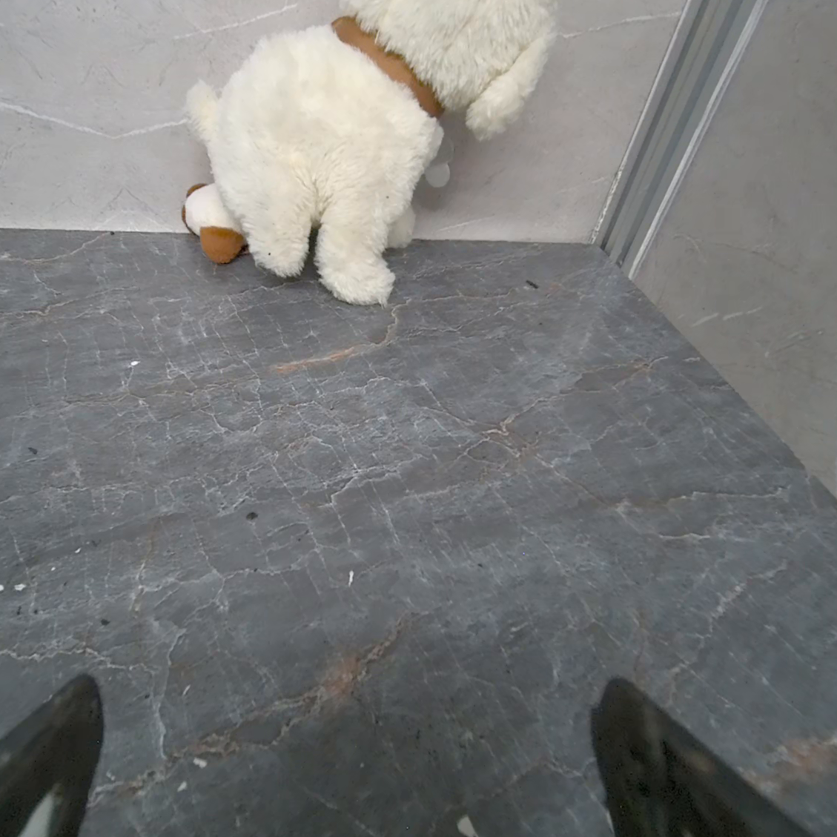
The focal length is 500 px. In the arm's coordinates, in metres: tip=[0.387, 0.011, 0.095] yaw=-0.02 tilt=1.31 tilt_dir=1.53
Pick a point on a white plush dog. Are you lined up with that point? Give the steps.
White plush dog: at (322, 133)
Spot straight below the gripper: (336, 819)
Gap right in the picture ≈ -0.026 m
Gap up in the picture ≈ 0.282 m
Picture right, in the arm's axes = (cos(yaw), sin(yaw)) = (cos(-0.02), sin(-0.02)) = (1.000, -0.020)
Picture up, in the arm's axes = (-sin(yaw), cos(yaw)) = (0.020, 1.000)
Move = gap right · picture right + gap up · picture up = -0.026 · (1.000, -0.020) + 0.282 · (0.020, 1.000) = (-0.020, 0.283) m
Goal = tip + move = (0.387, 0.011) + (-0.020, 0.283) = (0.367, 0.294) m
Distance to move = √((-0.020)² + 0.283²) = 0.284 m
Lined up (within 0.02 m)? 0.284 ≥ 0.02, so no
